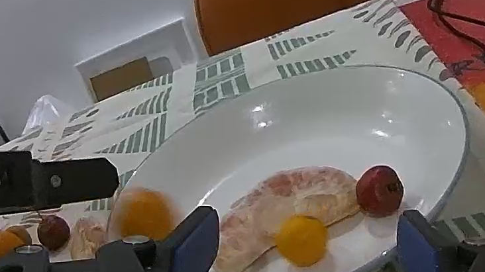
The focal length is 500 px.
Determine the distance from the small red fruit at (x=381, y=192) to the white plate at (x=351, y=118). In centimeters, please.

8.8 cm

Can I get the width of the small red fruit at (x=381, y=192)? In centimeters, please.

2.4 cm

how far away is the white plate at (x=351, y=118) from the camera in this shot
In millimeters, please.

322 mm

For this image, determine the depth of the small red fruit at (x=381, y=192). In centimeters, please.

24.2 cm

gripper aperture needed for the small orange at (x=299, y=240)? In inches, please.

1.0 in

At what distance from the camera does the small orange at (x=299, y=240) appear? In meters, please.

0.227 m

